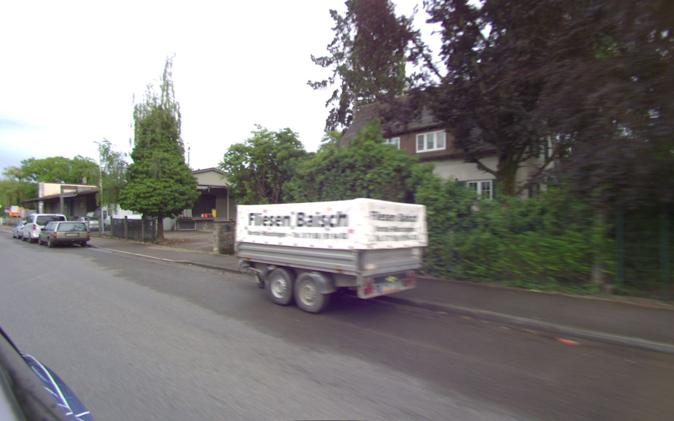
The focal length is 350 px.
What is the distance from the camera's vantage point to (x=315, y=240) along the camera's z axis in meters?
5.52

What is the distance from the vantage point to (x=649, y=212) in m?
6.33

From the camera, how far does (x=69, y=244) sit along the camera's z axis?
19123 millimetres

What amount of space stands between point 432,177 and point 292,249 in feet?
14.3

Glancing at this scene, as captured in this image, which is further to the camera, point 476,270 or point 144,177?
point 144,177

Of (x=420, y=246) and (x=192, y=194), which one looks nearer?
(x=420, y=246)

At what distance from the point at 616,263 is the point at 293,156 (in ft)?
30.4

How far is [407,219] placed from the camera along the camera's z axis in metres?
5.65

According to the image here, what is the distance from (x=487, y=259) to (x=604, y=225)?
7.33ft

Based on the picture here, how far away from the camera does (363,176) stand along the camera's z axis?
970 centimetres

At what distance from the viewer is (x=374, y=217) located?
500cm

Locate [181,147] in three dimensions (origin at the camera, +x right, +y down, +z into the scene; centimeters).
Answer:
(-905, -364, 2106)

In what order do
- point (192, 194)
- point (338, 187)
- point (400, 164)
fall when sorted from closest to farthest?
point (400, 164) → point (338, 187) → point (192, 194)

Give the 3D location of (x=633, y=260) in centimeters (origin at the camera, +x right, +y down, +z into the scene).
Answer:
(556, 92, 646)

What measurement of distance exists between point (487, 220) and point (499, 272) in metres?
1.10

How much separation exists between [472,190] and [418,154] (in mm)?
1572

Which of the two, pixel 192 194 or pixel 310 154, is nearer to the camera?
pixel 310 154

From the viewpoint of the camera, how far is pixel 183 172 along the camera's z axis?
68.8ft

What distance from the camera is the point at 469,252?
7602 mm

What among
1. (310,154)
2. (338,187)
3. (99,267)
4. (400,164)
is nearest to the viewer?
(400,164)

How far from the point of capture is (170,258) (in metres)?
14.0

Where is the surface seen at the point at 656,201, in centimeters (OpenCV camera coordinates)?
(514, -12, 554)

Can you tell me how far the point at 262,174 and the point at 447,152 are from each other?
30.1 feet
